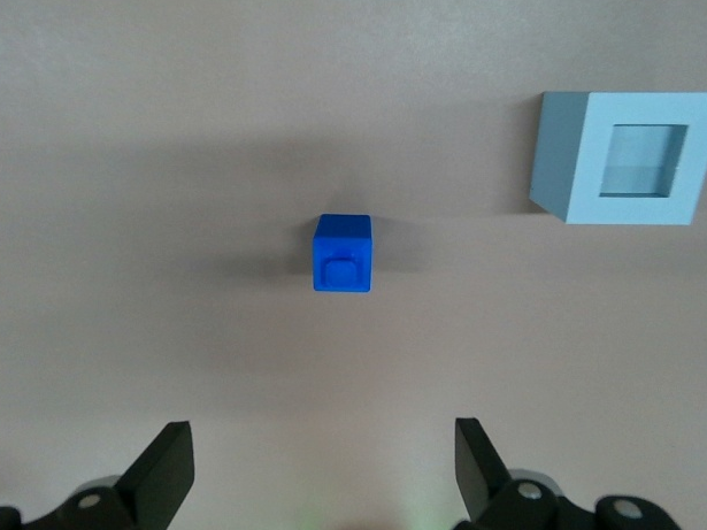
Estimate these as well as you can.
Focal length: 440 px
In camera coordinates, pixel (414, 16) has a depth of 0.341 meters.
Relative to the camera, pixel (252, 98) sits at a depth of 0.366 meters.
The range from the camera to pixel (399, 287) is 0.428 meters.
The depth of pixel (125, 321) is 0.447 meters.
